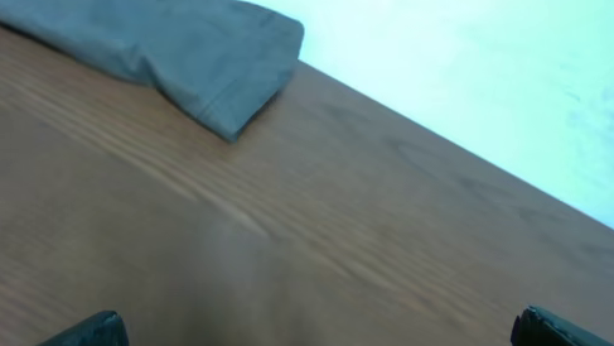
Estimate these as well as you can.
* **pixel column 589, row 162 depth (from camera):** 22.3in
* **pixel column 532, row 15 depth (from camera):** 19.2in
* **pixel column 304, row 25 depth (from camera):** 21.9in
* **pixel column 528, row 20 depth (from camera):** 19.4in
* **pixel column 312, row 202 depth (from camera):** 14.7in
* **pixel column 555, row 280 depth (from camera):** 17.3in
